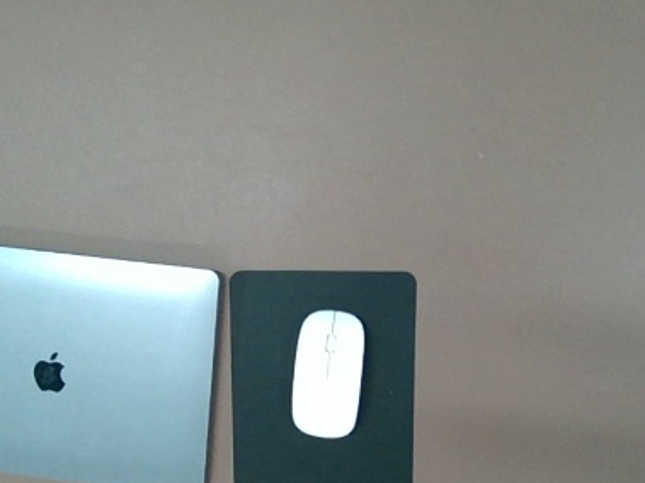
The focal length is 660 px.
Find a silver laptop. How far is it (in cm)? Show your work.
Location: (45, 366)
Opposite edges: (37, 476), (62, 254)
Size in the image = √((62 − 37)² + (476 − 254)²) = 223 px
Physical size ≈ 20.9 cm
Distance from the camera = focal length × physical size ÷ size in the image = 660 × 20.9 ÷ 223 = 61.9 cm
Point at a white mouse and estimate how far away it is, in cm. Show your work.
Location: (329, 366)
Opposite edges: (322, 438), (333, 311)
Size in the image = √((333 − 322)² + (438 − 311)²) = 127 px
Physical size ≈ 11.2 cm
Distance from the camera = focal length × physical size ÷ size in the image = 660 × 11.2 ÷ 127 = 58.2 cm
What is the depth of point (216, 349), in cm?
59.2
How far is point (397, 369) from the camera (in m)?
0.582
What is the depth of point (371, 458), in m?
0.595
